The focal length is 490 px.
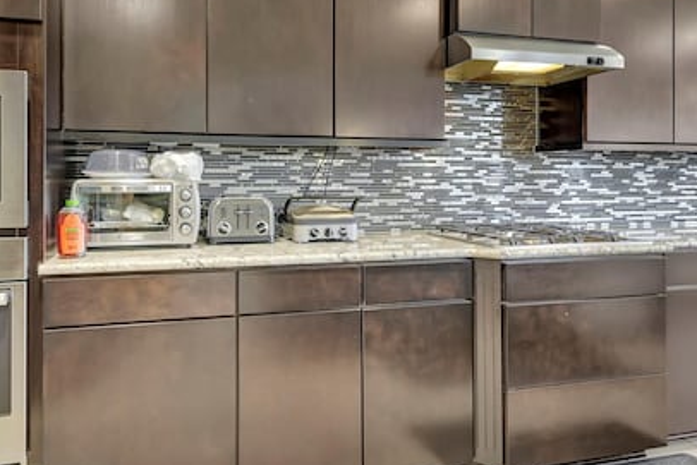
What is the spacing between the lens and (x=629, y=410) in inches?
90.3

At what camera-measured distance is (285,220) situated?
7.17 ft

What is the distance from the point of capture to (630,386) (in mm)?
2287

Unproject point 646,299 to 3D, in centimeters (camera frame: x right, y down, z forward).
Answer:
(119, 26, 229)

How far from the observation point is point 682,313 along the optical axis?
2475mm

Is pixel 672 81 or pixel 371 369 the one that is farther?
pixel 672 81

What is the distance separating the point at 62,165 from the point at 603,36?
258 centimetres

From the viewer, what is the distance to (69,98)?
5.41ft

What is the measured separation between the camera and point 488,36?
2194 millimetres

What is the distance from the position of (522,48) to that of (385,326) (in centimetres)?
130

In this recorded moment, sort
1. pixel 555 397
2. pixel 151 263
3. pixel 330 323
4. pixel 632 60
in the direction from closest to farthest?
1. pixel 151 263
2. pixel 330 323
3. pixel 555 397
4. pixel 632 60

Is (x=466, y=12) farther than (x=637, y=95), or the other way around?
(x=637, y=95)

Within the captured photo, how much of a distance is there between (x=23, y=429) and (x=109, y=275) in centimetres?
54

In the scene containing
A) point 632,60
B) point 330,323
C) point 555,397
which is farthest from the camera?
point 632,60

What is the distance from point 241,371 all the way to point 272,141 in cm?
90

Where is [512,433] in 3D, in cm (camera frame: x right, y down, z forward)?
(59, 75, 208)

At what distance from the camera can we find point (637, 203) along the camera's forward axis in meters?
3.12

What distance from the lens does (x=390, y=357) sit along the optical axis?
192cm

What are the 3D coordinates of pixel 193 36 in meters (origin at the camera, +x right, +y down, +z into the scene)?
(-0.61, -0.77, 1.80)

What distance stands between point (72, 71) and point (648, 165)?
310 cm

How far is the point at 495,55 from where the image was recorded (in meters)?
2.08

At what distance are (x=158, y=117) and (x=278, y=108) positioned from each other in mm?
485

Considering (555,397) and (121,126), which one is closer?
(121,126)
